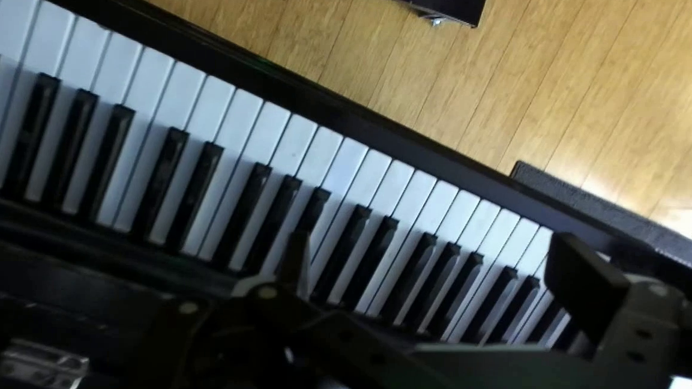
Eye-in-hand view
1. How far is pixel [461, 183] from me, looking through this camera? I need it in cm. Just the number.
41.8
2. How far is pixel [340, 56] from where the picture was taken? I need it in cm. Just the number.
108.0
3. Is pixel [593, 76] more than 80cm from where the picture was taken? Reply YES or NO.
YES.
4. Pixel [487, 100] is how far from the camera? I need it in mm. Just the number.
1170
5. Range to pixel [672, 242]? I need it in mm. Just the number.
1398
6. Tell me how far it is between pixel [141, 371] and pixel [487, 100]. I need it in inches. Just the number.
47.0
